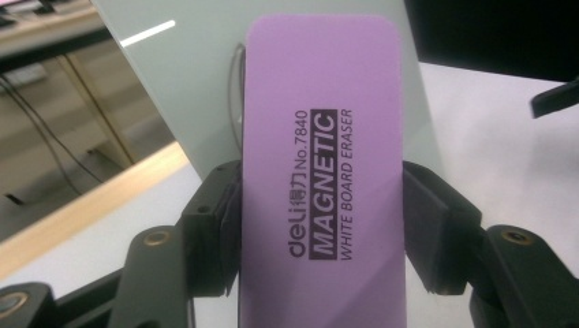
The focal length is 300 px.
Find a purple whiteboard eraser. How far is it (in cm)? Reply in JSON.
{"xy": [322, 239], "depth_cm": 8.2}
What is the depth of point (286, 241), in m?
0.082
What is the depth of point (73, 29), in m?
0.921
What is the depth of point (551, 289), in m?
0.051
